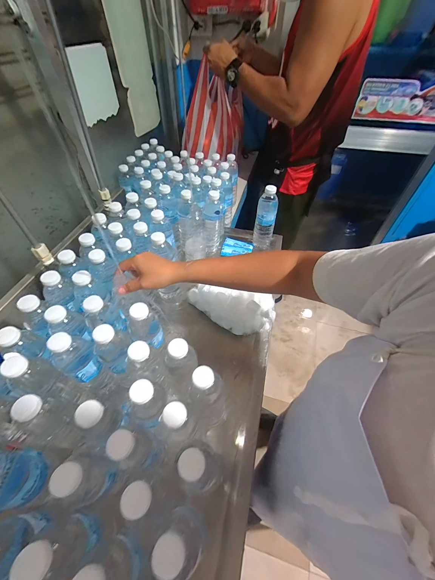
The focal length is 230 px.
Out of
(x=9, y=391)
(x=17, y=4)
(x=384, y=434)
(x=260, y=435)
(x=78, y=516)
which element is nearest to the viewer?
(x=384, y=434)

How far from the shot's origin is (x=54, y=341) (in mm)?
365

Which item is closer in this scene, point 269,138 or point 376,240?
point 269,138

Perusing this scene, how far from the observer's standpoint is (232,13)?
99.8 centimetres

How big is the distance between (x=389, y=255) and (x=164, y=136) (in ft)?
4.49

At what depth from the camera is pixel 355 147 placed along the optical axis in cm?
128.1

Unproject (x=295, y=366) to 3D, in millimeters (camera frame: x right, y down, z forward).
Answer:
(473, 466, 1421)

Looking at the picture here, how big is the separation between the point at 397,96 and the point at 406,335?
146.7 centimetres

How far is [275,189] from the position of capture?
26.15 inches

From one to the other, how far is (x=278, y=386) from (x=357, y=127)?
4.762 ft

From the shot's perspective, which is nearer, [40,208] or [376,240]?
[40,208]

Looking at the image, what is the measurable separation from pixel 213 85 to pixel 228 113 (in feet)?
0.40

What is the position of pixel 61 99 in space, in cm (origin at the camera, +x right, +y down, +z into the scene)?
(-42.1, -51.6, 63.3)

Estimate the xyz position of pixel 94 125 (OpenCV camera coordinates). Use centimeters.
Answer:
(-39.0, -52.4, 74.4)

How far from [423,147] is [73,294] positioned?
68.94 inches

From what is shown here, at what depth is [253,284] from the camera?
0.43m

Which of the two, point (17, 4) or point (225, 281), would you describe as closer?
point (225, 281)

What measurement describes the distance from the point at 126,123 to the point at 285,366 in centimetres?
143.3

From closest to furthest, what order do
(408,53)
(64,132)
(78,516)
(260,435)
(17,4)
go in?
(78,516) < (17,4) < (64,132) < (260,435) < (408,53)

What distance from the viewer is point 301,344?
61.57 inches

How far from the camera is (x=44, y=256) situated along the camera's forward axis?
1.679ft

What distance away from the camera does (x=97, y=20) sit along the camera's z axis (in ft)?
3.28

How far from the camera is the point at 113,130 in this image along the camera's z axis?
0.82m
